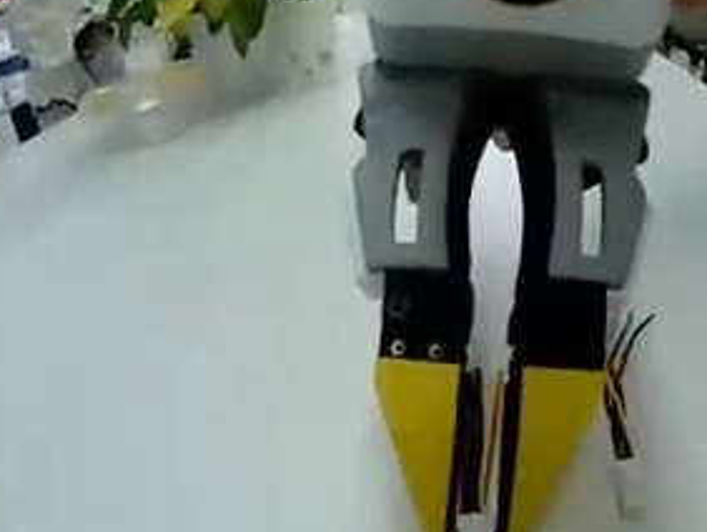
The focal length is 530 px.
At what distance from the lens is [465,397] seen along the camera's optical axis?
0.12 metres

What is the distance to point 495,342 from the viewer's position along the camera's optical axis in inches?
7.40

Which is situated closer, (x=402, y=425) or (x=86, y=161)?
(x=402, y=425)

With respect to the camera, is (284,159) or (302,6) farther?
(302,6)

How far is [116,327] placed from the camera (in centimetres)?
25.4

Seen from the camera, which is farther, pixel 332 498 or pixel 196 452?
pixel 196 452

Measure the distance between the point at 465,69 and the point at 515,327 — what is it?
0.07 metres

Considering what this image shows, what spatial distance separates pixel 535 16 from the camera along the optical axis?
10.7cm

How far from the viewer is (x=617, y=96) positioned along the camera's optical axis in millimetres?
130

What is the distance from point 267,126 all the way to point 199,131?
3.87 inches

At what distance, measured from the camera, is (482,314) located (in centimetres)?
20.4

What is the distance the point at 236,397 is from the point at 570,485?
4.80 inches

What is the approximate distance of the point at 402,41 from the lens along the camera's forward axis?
129 mm

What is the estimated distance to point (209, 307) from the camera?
0.822 feet

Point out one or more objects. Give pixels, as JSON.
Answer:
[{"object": "white table", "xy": [8, 435]}]

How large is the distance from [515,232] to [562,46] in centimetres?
14.7

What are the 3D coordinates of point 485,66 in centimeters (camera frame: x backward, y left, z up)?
(-13.4, -3.4, 5.5)

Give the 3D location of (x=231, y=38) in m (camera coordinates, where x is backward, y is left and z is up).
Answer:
(-0.586, 0.158, 0.269)
